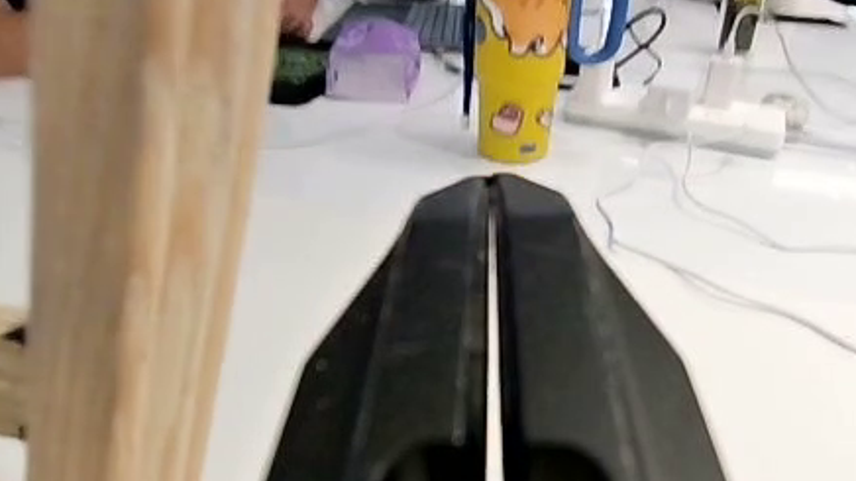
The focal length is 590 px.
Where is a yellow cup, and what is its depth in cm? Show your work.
Pixel: (525, 53)
Endpoints: (475, 32), (565, 39)
Apparent size = sqrt((565 - 475)^2 + (39 - 32)^2) = 90 px
Physical size ≈ 7.6 cm
Depth = focal length * physical size / apparent size = 590 * 7.6 / 90 = 49.8 cm
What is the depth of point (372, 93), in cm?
68.7
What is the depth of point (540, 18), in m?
0.485
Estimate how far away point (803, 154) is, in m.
0.587
